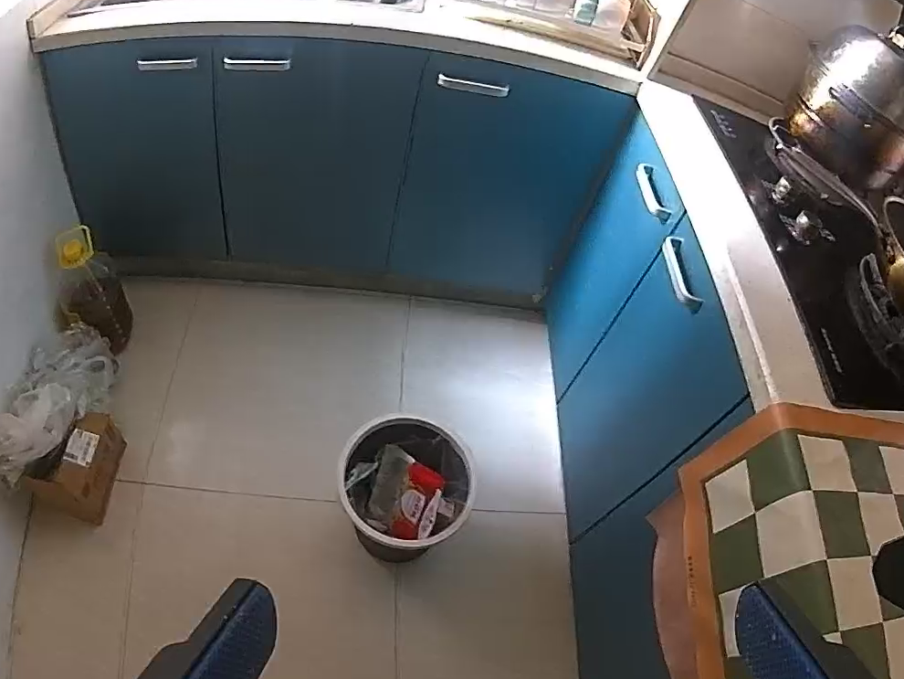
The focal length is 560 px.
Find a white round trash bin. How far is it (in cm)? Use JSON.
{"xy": [429, 443], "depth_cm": 103.4}
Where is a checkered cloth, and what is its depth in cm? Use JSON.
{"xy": [804, 514], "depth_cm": 50.2}
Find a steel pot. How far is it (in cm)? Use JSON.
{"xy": [865, 109], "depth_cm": 66.9}
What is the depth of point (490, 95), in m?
0.92
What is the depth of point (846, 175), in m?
0.80
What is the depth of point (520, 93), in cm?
92.3
